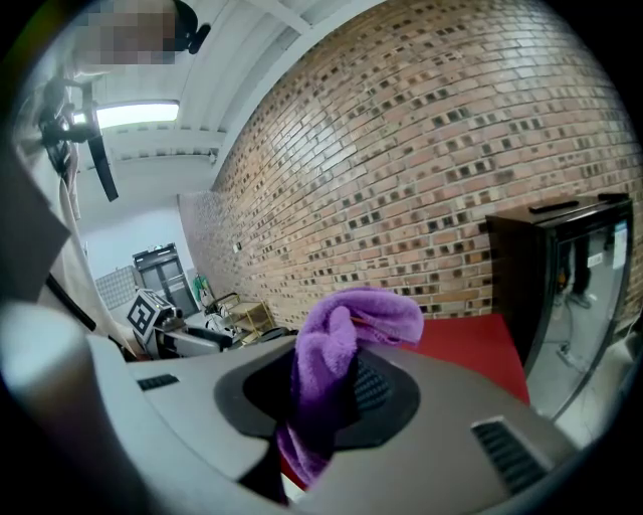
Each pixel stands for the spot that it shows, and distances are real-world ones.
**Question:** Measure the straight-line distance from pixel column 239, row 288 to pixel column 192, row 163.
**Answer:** Approx. 2.00 meters.

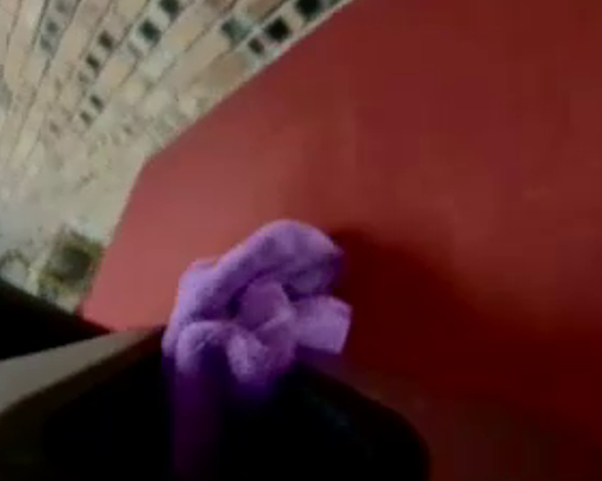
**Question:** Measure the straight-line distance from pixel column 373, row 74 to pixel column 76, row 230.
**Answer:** Approx. 1.61 meters.

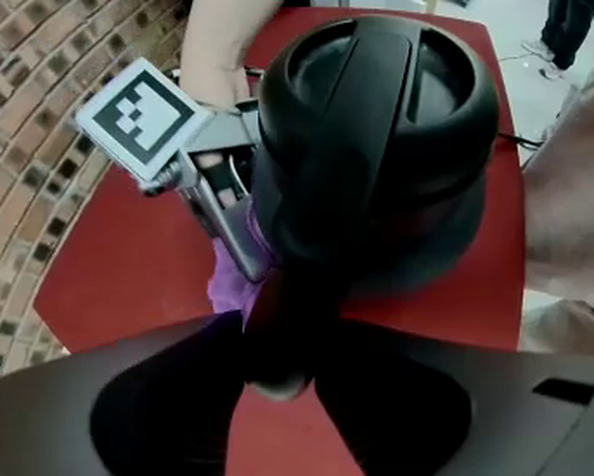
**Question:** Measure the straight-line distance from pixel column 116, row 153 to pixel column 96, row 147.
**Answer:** Approx. 0.59 meters.

